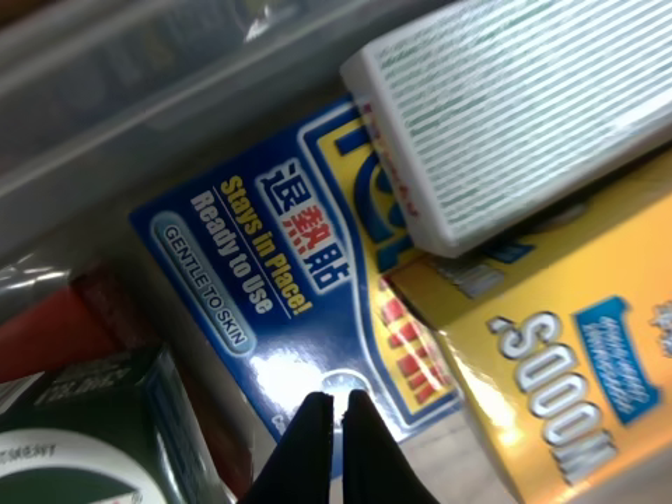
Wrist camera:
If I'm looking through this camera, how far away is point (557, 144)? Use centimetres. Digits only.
10.2

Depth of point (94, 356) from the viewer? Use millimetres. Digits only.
121

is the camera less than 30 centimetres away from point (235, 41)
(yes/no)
Yes.

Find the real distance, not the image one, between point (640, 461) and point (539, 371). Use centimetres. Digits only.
3.7

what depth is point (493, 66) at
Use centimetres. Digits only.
9.6

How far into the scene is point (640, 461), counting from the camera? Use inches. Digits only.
4.1

